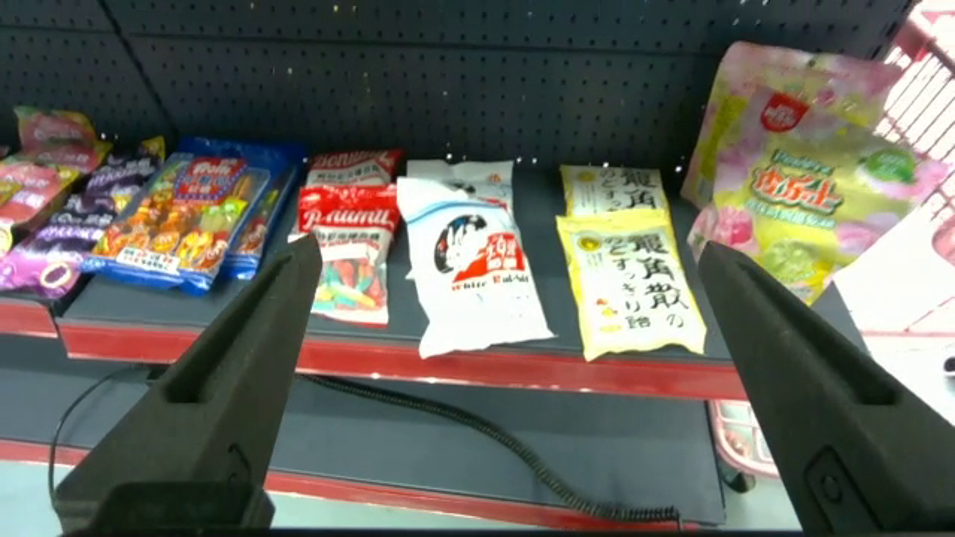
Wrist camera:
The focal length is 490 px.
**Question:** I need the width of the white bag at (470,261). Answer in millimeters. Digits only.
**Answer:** 121

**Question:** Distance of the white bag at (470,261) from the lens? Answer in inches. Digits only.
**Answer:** 20.3

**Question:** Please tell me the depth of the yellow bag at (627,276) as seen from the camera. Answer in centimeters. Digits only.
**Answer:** 53.1

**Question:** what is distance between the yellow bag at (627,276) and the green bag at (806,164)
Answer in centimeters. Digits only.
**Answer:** 19.2

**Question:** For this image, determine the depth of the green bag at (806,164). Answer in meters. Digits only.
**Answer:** 0.453

